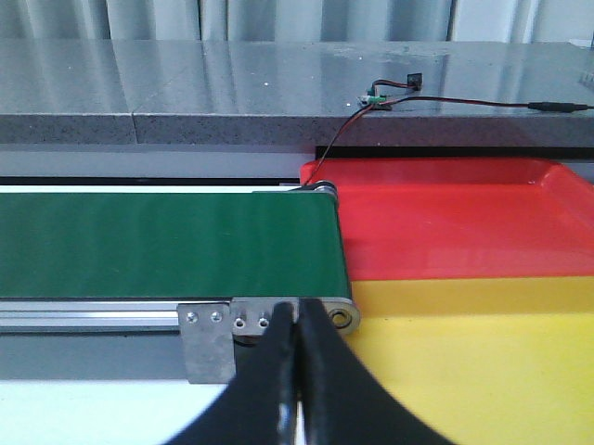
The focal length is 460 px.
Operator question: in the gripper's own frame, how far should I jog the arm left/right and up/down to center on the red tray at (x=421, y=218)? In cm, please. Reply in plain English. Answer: The alignment correction needed for the red tray at (x=421, y=218) in the end effector's frame is 13.6 centimetres to the right and 11.5 centimetres down.
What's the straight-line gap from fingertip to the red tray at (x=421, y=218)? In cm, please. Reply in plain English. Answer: The Euclidean distance from the gripper fingertips to the red tray at (x=421, y=218) is 41.8 centimetres.
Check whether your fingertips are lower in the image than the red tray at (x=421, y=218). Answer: Yes.
